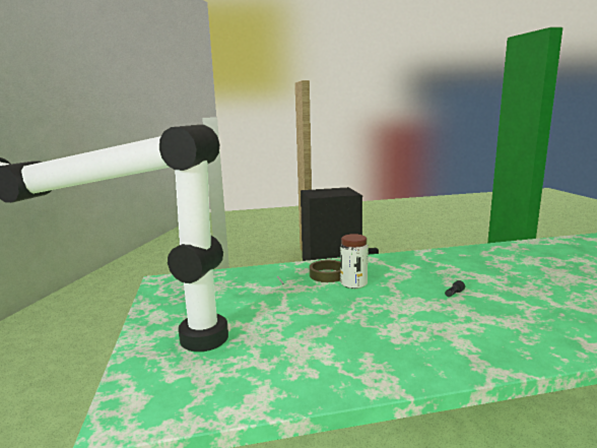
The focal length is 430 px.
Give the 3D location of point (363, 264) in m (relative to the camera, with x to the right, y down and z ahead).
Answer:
(0.146, 0.091, 0.953)

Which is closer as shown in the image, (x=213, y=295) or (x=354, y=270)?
(x=213, y=295)

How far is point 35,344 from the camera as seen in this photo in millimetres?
2423

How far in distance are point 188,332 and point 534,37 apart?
1881 mm

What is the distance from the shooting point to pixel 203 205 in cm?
69.1

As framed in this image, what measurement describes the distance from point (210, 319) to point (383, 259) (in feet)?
1.828

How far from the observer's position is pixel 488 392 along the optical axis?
24.51 inches

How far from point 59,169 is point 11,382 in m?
1.888

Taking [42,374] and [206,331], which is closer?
[206,331]

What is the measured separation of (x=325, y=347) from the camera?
0.735m

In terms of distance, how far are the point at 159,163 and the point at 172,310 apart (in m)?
0.352

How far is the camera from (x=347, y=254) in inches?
37.21

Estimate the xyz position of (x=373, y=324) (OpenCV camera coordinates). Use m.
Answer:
(0.142, 0.191, 0.808)

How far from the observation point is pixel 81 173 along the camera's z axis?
71.9cm

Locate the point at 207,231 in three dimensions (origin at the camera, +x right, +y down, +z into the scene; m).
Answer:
(-0.150, 0.012, 0.710)

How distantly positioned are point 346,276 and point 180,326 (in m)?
0.383

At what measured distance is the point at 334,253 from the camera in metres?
2.799

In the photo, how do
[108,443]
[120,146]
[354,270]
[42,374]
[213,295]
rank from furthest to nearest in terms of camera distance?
[42,374]
[354,270]
[213,295]
[120,146]
[108,443]

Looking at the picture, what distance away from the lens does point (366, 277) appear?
96.7 cm

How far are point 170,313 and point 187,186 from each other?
0.331 meters

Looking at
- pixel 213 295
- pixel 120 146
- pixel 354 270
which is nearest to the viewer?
pixel 120 146

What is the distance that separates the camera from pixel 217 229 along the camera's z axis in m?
2.113

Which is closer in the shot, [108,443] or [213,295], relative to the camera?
[108,443]
